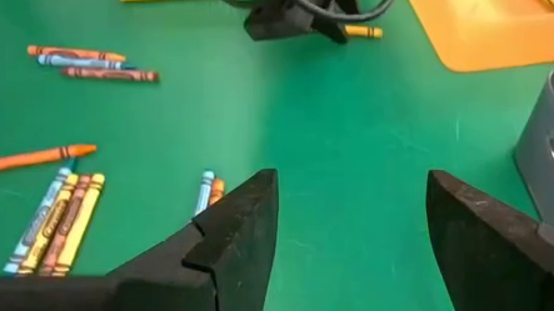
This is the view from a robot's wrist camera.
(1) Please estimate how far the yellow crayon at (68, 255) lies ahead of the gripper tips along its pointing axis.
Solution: 12.1 centimetres ahead.
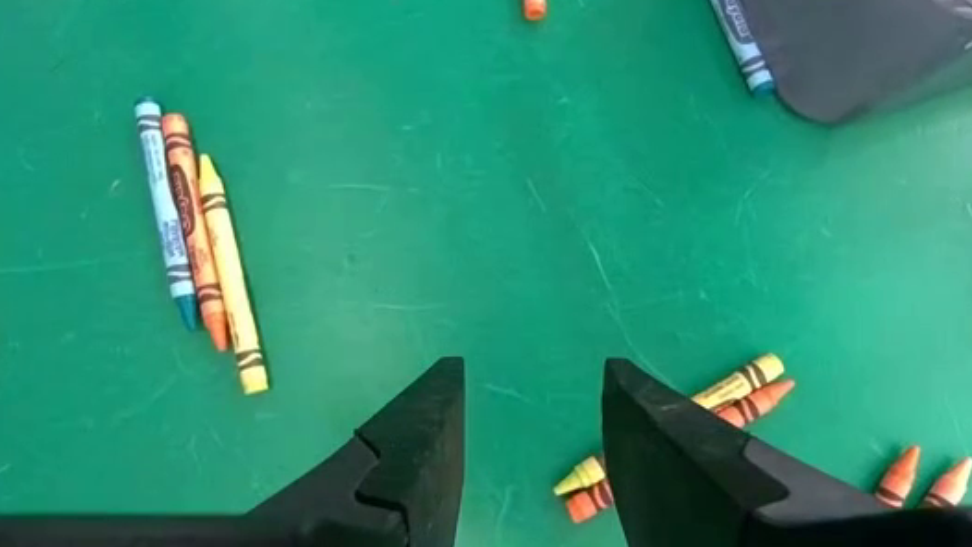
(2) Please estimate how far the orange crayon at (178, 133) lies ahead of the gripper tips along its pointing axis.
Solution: 13.7 centimetres ahead.
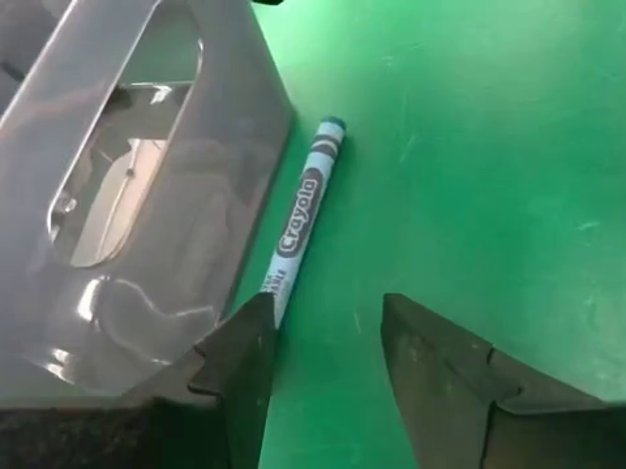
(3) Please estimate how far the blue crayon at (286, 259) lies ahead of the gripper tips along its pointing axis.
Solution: 1.4 centimetres ahead.
